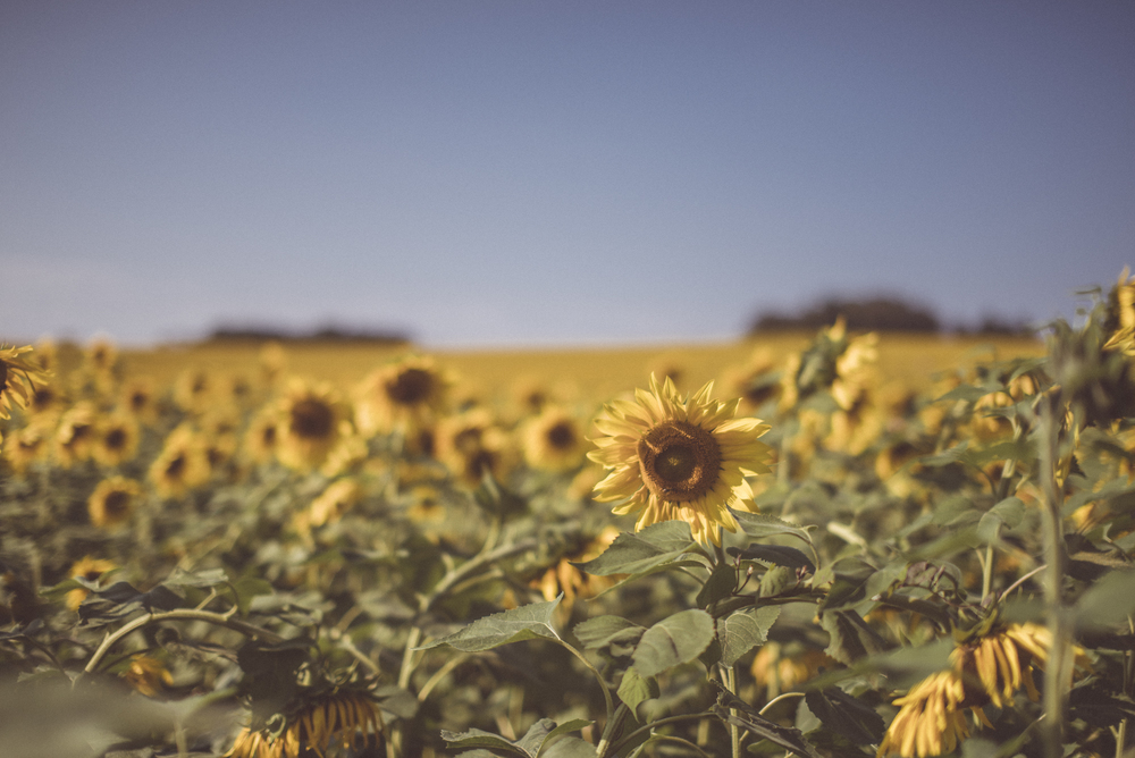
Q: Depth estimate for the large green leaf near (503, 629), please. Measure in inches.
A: 22.8 in.
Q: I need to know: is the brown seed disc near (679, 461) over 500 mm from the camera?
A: Yes.
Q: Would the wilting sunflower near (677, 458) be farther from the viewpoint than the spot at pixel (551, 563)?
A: No.
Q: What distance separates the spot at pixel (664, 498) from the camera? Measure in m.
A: 0.699 m.
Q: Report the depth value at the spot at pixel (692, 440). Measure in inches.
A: 27.7 in.
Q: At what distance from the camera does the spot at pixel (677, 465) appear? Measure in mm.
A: 711 mm.
